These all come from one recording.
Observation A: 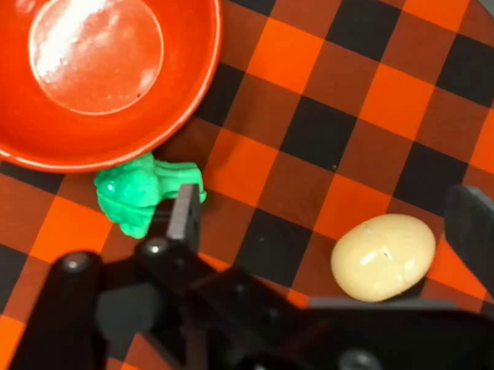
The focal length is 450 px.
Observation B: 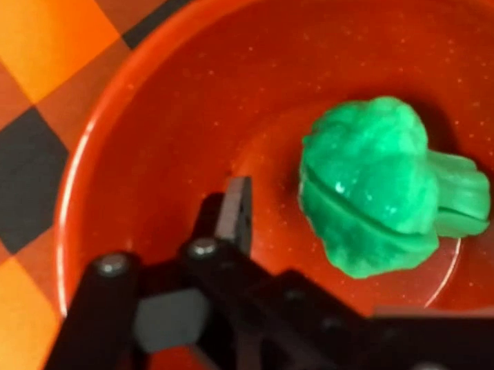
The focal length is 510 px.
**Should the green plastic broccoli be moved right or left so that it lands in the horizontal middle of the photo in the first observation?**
Right.

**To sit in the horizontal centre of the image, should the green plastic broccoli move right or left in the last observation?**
Left.

